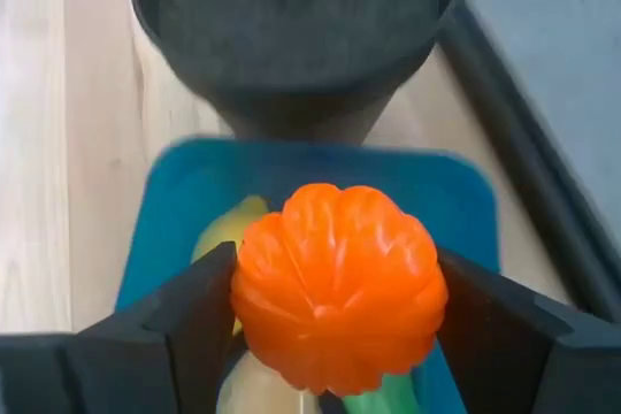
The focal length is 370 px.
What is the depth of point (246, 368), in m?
0.143
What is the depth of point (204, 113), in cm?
23.1
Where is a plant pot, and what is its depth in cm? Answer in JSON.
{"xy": [308, 93], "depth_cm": 11.6}
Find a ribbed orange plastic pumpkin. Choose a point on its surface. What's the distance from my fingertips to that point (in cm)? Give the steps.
Where the fingertips would meet: at (324, 267), depth ≈ 10.9 cm
Ribbed orange plastic pumpkin: at (339, 293), depth ≈ 7.6 cm
Forward = object depth - fingertip depth = 7.6 - 10.9 = -3.3 cm
Right of the fingertips ≈ 0.0 cm
Down from the fingertips ≈ 0.0 cm
Total distance = sqrt(forward^2 + right^2 + down^2) = sqrt((-3.3)^2 + 0.0^2 + 0.0^2) = 3.3 cm
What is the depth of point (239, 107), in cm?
12.9
